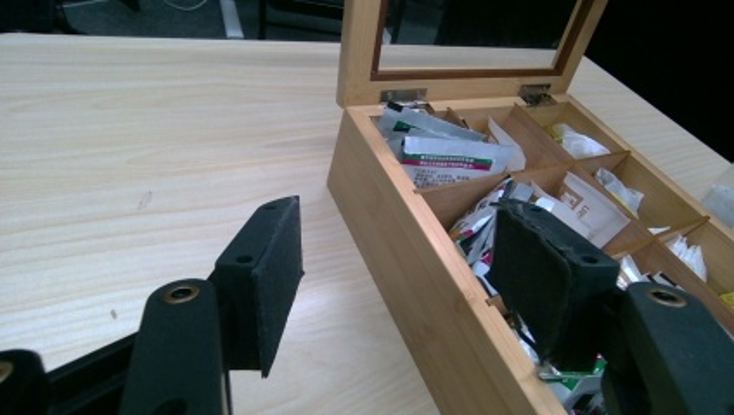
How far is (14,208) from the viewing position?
8.82 inches

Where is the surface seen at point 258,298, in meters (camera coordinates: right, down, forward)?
(-0.020, 0.017, 0.070)

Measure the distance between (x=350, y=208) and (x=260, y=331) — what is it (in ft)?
0.643

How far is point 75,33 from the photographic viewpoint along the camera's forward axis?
1.349 metres

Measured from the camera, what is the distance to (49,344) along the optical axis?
183 millimetres

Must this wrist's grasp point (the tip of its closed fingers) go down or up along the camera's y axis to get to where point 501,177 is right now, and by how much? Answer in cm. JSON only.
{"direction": "up", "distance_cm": 2.6}

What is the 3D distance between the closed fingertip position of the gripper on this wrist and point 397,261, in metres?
0.109

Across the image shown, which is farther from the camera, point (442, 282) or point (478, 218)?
point (478, 218)

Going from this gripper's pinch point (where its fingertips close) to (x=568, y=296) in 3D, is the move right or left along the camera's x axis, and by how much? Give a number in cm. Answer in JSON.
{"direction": "right", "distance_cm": 2.9}

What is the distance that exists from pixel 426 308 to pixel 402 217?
0.051 m

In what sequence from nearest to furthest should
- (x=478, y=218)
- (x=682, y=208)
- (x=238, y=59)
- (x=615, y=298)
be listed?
(x=615, y=298) → (x=478, y=218) → (x=682, y=208) → (x=238, y=59)

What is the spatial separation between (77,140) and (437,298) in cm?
27.3

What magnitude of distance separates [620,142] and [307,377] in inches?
11.78

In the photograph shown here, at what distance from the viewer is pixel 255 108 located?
340mm

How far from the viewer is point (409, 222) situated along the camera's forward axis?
0.657ft

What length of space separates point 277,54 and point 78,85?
187mm

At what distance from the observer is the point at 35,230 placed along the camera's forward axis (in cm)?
21.8

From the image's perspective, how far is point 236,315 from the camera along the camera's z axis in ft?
0.231

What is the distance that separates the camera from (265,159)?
0.301 meters

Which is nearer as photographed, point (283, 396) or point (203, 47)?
point (283, 396)

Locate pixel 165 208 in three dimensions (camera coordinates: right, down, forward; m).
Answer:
(-0.134, 0.001, 0.249)

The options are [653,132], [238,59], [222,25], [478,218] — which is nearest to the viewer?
[478,218]

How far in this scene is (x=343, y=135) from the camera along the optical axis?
0.837 feet

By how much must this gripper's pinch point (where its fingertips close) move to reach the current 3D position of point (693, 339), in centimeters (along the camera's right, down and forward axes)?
(3.8, 1.2, -5.9)

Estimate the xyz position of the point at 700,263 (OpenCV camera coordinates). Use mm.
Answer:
(227, 38, 254)

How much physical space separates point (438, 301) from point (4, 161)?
288 millimetres

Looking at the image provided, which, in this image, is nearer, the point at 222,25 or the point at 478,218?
the point at 478,218
